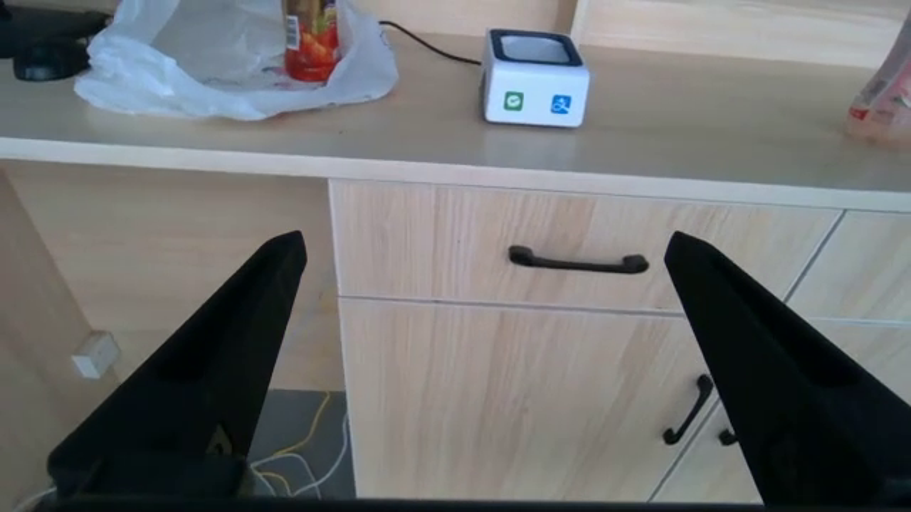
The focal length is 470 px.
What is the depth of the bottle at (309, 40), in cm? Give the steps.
True size ≈ 5.5 cm
Opposite edges: (286, 41), (337, 40)
Apparent size = √((337 − 286)² + (41 − 40)²) = 51 px
Distance = focal length × true size ÷ apparent size = 470 × 5.5 ÷ 51 = 50.7 cm
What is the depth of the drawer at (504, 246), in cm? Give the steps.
True size ≈ 45.4 cm
Opposite edges: (336, 238), (807, 261)
Apparent size = √((807 − 336)² + (261 − 238)²) = 472 px
Distance = focal length × true size ÷ apparent size = 470 × 45.4 ÷ 472 = 45.2 cm
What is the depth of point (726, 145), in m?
0.47
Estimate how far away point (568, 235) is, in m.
0.43
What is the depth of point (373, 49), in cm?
51.9
